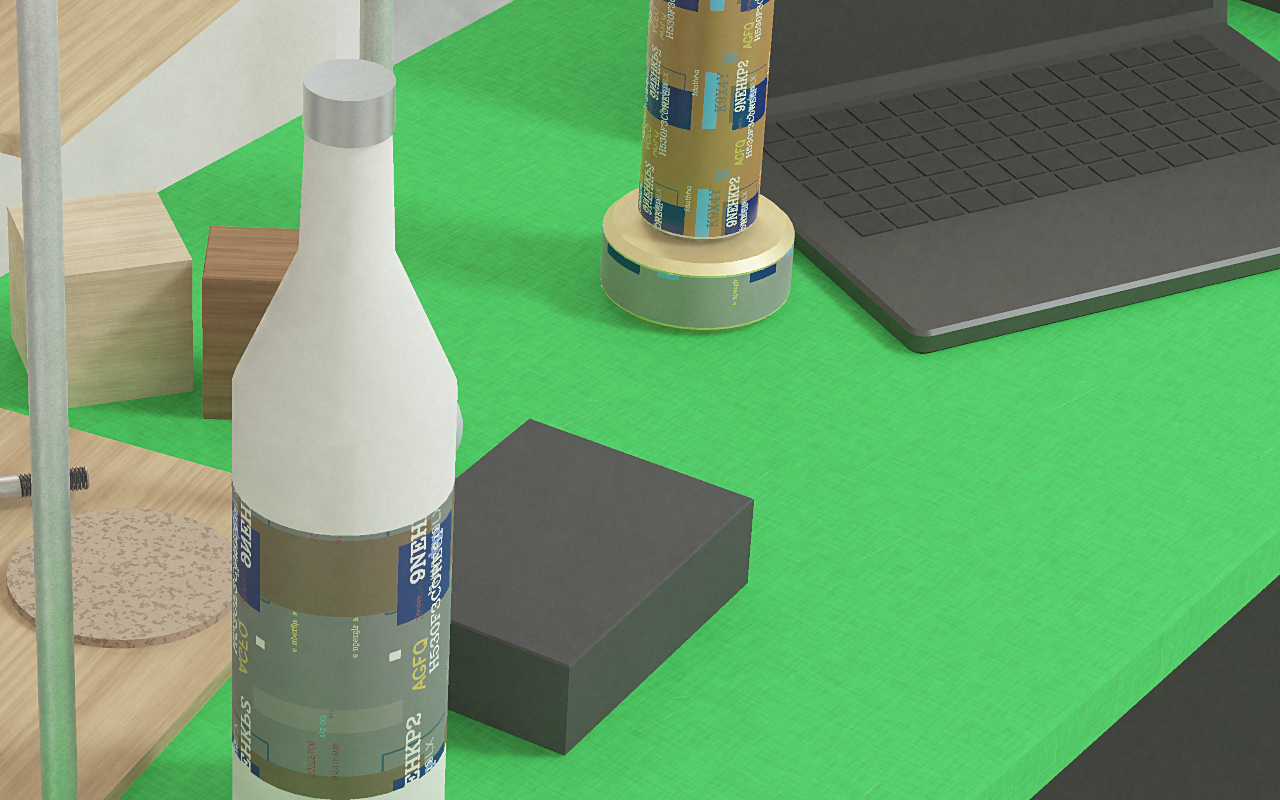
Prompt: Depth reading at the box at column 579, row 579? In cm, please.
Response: roughly 154 centimetres

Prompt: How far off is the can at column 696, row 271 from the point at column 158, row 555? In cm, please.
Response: roughly 30 centimetres

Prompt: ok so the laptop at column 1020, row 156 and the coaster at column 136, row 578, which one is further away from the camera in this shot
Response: the laptop

